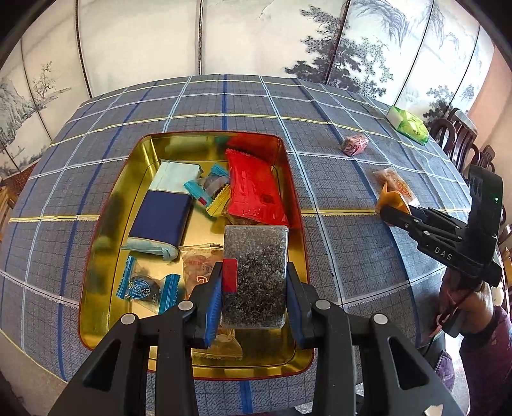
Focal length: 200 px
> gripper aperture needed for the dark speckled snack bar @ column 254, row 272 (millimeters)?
Probably around 33 mm.
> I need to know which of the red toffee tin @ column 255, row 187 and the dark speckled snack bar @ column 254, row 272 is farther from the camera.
I think the red toffee tin.
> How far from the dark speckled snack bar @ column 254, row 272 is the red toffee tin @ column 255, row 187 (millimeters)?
approx 110 mm
